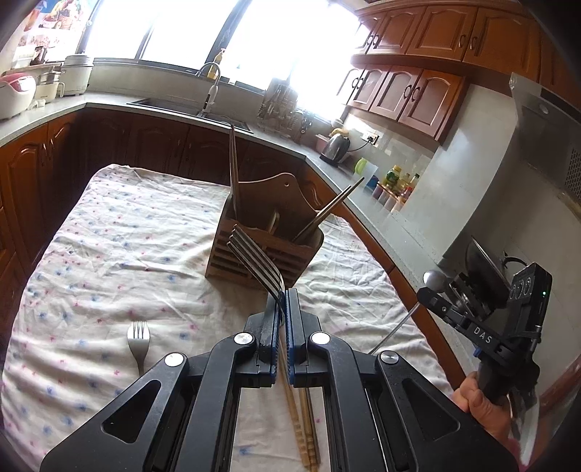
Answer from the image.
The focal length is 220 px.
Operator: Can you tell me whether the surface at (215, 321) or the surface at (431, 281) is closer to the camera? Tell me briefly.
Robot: It looks like the surface at (431, 281) is nearer.
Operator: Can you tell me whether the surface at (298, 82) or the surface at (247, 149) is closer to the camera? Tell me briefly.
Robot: It looks like the surface at (247, 149) is nearer.
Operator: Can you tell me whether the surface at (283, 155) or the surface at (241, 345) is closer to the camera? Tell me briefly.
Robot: It looks like the surface at (241, 345) is nearer.
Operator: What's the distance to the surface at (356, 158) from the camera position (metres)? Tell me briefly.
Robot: About 1.68 m from the camera.
